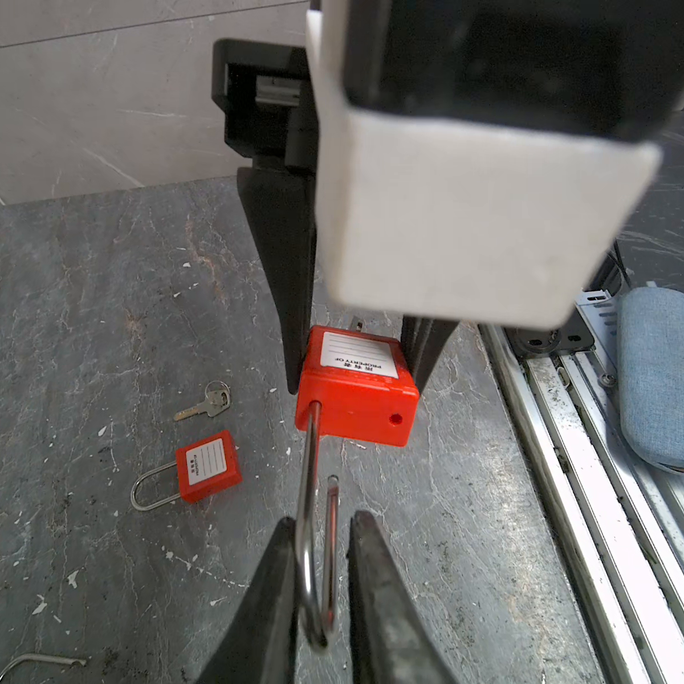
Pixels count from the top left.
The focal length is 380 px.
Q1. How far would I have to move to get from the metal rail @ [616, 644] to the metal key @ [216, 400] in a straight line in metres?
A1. 0.327

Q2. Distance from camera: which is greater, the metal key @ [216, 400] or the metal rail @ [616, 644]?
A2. metal key

